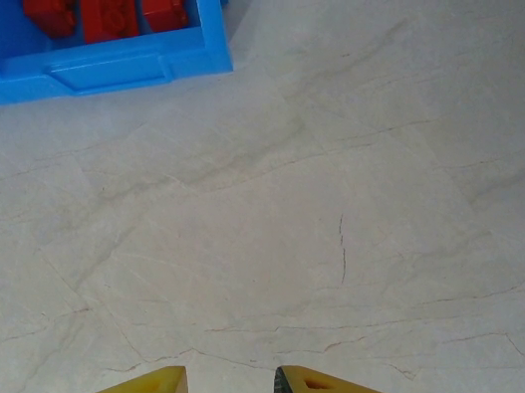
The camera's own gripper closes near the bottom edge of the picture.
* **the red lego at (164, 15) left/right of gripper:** left
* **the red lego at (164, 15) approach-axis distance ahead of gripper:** 22.5 cm
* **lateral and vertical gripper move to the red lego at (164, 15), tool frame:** left 4.2 cm, up 9.2 cm
